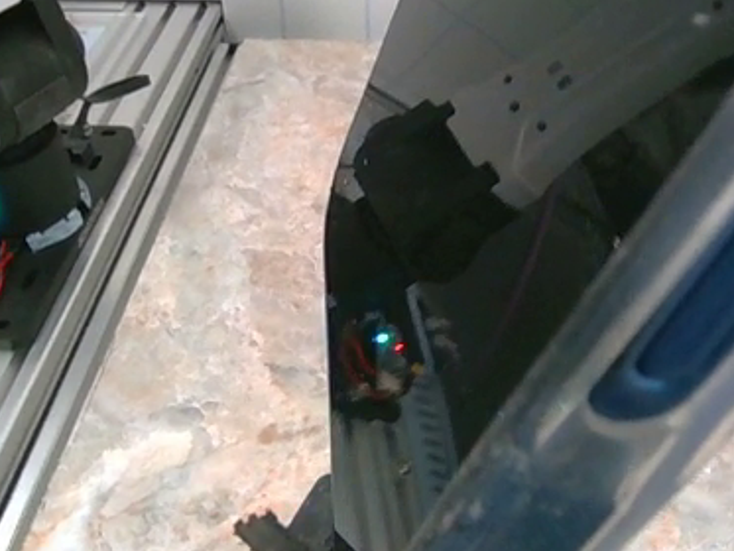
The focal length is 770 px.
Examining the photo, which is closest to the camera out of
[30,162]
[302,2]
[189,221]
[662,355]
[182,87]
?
[662,355]

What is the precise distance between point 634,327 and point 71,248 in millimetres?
463

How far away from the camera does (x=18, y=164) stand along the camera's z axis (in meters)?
0.426

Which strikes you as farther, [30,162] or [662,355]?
[30,162]

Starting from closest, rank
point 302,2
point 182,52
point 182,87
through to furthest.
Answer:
point 182,87 < point 182,52 < point 302,2

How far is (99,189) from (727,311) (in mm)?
507

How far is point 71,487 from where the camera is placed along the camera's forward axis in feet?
1.186

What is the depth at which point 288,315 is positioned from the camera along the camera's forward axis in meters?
0.433

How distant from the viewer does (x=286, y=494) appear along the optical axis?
1.168 feet

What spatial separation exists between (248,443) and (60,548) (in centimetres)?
9.1

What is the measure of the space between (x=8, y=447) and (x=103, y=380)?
53mm

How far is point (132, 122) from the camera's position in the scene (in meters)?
0.568

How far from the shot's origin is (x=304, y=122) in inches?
22.30

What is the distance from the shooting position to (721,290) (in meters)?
0.040

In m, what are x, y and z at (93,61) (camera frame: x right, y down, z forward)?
(-0.227, -0.177, 0.634)

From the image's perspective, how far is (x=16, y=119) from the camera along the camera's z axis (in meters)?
0.390

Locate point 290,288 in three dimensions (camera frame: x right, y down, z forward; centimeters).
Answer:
(-4.4, 0.7, 44.8)

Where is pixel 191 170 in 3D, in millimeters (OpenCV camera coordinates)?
(-120, -73, 529)

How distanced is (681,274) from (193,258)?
44.2 centimetres

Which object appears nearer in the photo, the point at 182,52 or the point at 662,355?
the point at 662,355

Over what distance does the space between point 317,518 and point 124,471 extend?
31.3 cm

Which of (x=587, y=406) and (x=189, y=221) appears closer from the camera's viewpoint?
(x=587, y=406)

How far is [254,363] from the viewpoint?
409mm
